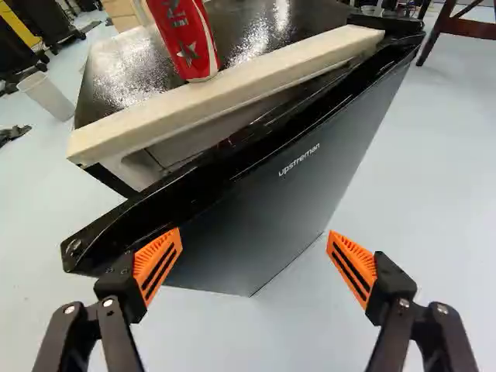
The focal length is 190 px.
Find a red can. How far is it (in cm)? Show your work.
Location: (187, 42)
Opposite edges: (165, 44), (208, 25)
Size in pixels = √((208 - 165)² + (44 - 25)²) = 47 px
Physical size ≈ 5.3 cm
Distance from the camera = focal length · physical size / size in pixels = 190 · 5.3 / 47 = 21.4 cm
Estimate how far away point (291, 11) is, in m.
0.327
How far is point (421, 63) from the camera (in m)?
1.453
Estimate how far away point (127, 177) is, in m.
0.251
